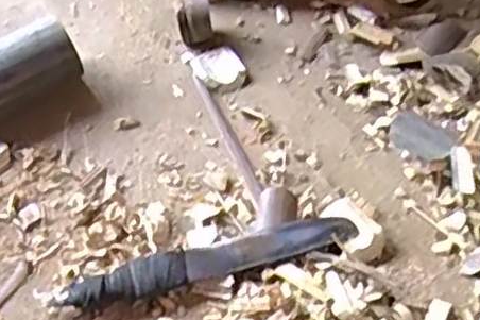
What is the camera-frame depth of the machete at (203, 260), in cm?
65.4
